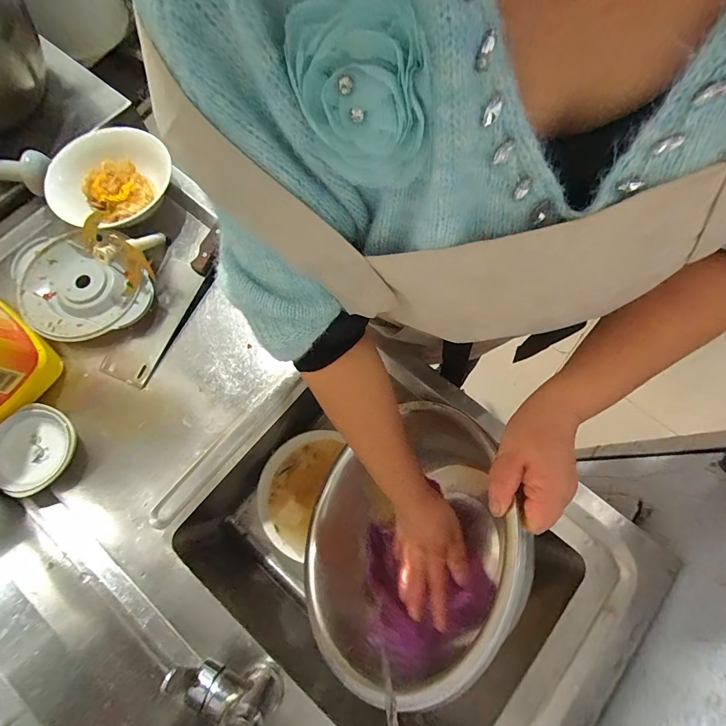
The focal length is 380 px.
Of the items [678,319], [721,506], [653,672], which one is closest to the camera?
[678,319]

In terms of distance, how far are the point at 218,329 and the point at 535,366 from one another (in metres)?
0.481

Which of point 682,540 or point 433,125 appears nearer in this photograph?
point 433,125

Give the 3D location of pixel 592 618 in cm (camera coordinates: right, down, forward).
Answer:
(25.9, 28.8, 42.7)

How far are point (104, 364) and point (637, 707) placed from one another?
2.380 feet

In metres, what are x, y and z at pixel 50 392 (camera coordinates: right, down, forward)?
(-0.406, 0.039, 0.491)

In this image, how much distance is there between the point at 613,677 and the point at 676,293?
410mm

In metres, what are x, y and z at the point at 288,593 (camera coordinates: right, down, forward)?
(-0.117, 0.359, 0.590)

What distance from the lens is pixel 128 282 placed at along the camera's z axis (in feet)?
1.696

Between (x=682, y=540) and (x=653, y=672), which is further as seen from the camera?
(x=682, y=540)

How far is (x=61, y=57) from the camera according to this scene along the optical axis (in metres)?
0.611

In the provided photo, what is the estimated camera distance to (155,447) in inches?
18.67

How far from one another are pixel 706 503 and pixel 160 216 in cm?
82.3

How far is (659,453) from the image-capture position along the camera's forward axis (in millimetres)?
599

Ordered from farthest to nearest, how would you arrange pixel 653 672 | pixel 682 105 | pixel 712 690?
1. pixel 653 672
2. pixel 712 690
3. pixel 682 105

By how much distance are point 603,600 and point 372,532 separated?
0.273 metres

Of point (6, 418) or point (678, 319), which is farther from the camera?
point (6, 418)

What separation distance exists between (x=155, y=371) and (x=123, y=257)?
150 millimetres

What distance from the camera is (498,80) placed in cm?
15.7

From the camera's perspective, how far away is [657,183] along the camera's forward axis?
0.595ft

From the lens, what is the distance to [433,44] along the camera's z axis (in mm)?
141

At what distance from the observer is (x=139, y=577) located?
17.24 inches

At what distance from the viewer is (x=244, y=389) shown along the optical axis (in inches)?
19.80
